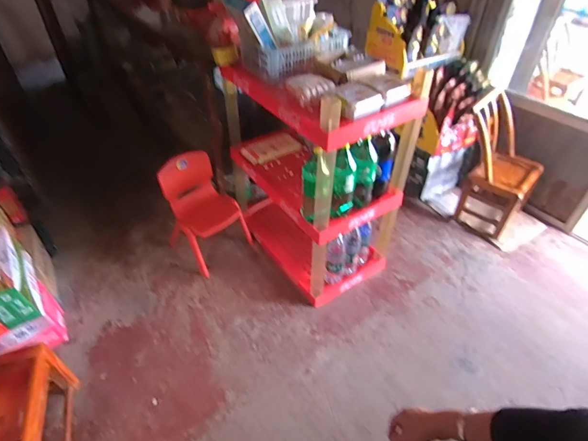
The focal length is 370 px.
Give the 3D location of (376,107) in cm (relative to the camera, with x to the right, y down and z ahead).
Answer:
(25.7, -35.3, 115.7)

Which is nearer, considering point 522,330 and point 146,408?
point 146,408

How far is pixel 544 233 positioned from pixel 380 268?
0.812m

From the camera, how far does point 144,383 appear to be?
1.388 meters

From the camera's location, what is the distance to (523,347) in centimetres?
145.3

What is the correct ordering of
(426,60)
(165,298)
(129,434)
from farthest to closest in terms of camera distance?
(426,60)
(165,298)
(129,434)

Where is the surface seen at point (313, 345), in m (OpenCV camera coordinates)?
(0.082, 0.522, 1.517)

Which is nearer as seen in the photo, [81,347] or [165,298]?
[81,347]

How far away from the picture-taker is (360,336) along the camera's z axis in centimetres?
154.5

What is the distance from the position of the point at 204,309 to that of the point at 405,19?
173.6 centimetres

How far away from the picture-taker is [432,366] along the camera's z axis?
4.729 feet

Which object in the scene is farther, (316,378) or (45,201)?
(45,201)

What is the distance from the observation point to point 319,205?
131.8 centimetres

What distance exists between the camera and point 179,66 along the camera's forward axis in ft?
7.629

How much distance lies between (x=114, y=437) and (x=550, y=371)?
5.275 ft

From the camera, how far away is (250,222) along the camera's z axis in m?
1.921

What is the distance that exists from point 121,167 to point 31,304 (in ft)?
4.149

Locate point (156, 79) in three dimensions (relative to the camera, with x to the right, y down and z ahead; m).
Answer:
(-0.860, -0.882, 2.287)

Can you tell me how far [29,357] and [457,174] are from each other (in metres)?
2.101

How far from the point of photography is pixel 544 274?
5.514 ft

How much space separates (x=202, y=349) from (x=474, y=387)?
1.064m

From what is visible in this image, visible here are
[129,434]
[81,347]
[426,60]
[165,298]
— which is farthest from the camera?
[426,60]

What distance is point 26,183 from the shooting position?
6.297 feet
